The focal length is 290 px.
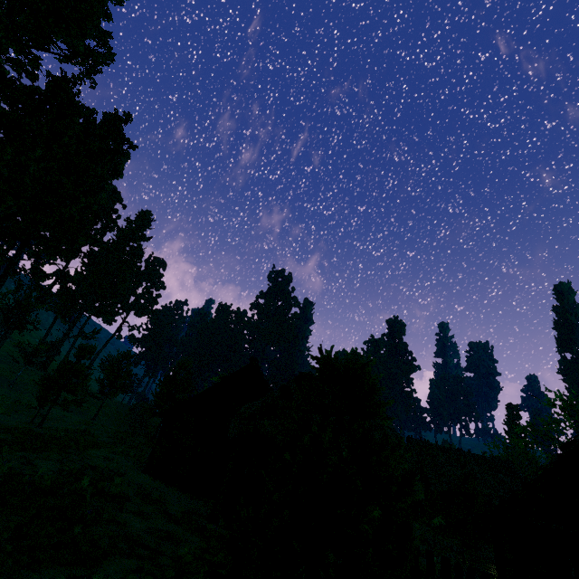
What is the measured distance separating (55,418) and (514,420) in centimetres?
7946

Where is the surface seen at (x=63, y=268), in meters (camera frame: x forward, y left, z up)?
(44.81, 34.94, 3.29)

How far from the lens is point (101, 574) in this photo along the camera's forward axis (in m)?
4.79

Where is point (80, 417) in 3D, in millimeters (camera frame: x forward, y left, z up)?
(33250, 23950, -14703)

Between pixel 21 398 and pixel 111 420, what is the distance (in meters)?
16.1

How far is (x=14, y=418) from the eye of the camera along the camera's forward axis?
894 inches

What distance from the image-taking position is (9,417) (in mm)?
22359

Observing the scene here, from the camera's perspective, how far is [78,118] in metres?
25.5

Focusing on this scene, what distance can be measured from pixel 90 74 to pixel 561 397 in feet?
183

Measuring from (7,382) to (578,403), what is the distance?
6409cm

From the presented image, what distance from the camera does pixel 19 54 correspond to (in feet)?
68.6

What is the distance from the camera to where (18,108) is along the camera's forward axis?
19.7 m

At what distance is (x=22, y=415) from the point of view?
83.1 feet

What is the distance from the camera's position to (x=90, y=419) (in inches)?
1373

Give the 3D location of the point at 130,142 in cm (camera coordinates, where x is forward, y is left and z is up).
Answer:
(3353, 1839, 1703)

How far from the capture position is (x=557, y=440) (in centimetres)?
3228
